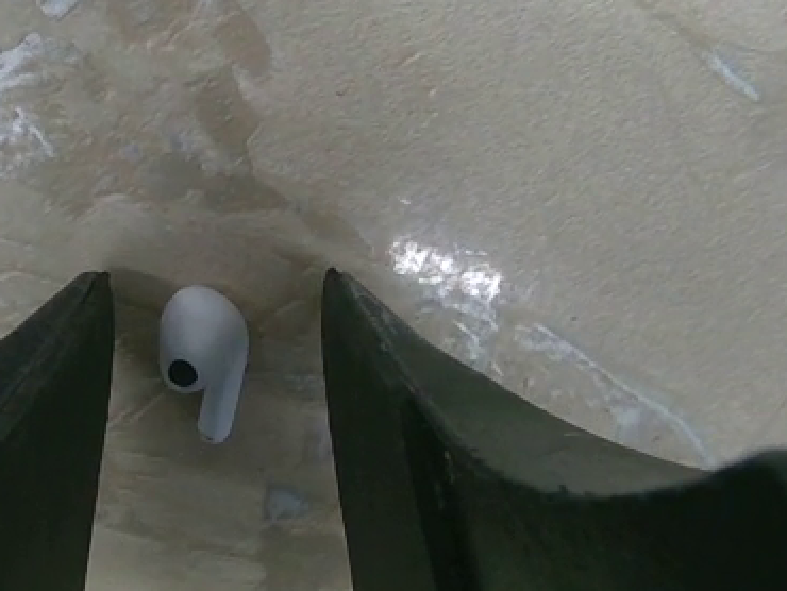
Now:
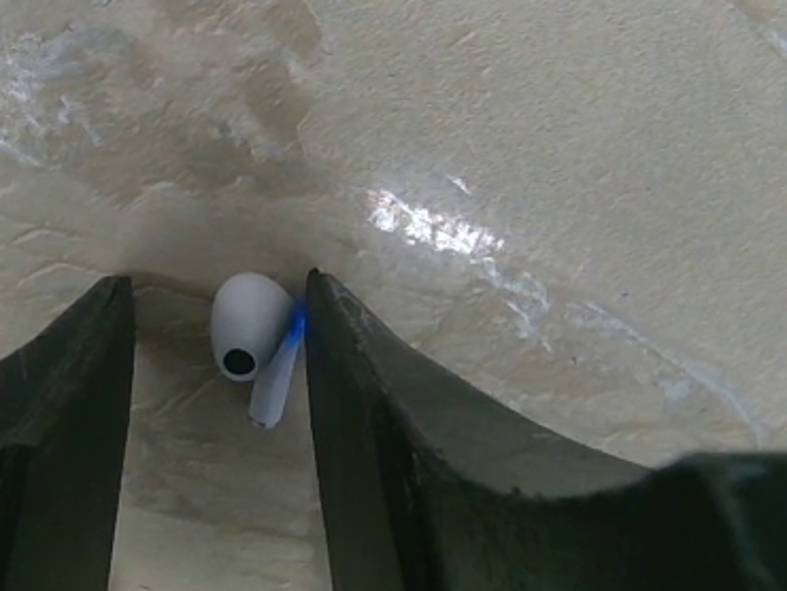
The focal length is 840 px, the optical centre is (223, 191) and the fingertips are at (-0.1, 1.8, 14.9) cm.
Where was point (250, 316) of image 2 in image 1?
[198, 330]
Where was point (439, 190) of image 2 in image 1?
[387, 208]
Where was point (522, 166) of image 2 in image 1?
[469, 187]
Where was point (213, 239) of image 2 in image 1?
[164, 251]
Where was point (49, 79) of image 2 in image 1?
[5, 90]
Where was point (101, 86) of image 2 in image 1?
[55, 98]
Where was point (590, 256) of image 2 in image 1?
[538, 278]
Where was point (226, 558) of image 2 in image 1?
[175, 576]
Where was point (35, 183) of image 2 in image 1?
out of view
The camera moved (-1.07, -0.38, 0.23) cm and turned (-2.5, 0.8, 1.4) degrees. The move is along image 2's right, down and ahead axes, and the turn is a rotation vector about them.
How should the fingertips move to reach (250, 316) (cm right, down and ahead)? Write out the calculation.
Same point in image 1: (198, 330)
Lens distortion: small
Without the rotation = (198, 330) rotated by (2.5, -0.8, -1.4) degrees = (189, 293)
Disparity in x = 189 - 250 = -61 px
Pixels from centre = 189 - 223 = -34 px
Depth = (focal length × move right - pixels from centre × move ahead) / disparity = (840 × (-1.07) - (-34) × 0.23) / (-61) = (-898.8 - (-7.82)) / (-61) = -890.98 / (-61) = 14.6 cm
Right of the camera = (x - centre x) × depth / focal length = (250 - 223) × 14.6 / 840 = 0.5 cm
Down from the camera = (y - centre y) × depth / focal length = (316 - 191) × 14.6 / 840 = 2.2 cm
Offset = (right, down, depth) - fingertips = (0.5, 2.2, 14.6) - (-0.1, 1.8, 14.9) = (0.6, 0.4, -0.3) cm
Between the fingers? yes
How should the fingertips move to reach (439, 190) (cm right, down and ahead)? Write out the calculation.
Same point in image 1: (387, 208)
Lens distortion: small
Without the rotation = (387, 208) rotated by (2.5, -0.8, -1.4) degrees = (375, 167)
Disparity in x = 375 - 439 = -64 px
Pixels from centre = 375 - 223 = 152 px
Depth = (focal length × move right - pixels from centre × move ahead) / disparity = (840 × (-1.07) - 152 × 0.23) / (-64) = (-898.8 - 34.96) / (-64) = -933.76 / (-64) = 14.6 cm
Right of the camera = (x - centre x) × depth / focal length = (439 - 223) × 14.6 / 840 = 3.8 cm
Down from the camera = (y - centre y) × depth / focal length = (190 - 191) × 14.6 / 840 = 0.0 cm
Offset = (right, down, depth) - fingertips = (3.8, 0.0, 14.6) - (-0.1, 1.8, 14.9) = (3.9, -1.8, -0.3) cm
Between the fingers? maybe
